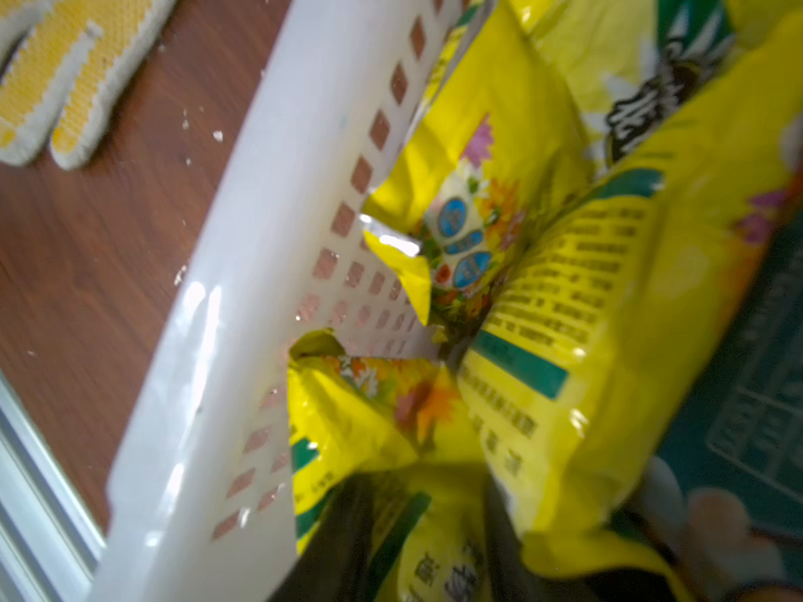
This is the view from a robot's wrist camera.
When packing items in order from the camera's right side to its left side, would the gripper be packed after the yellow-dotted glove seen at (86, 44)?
no
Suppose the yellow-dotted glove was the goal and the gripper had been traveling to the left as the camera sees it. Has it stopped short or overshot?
stopped short
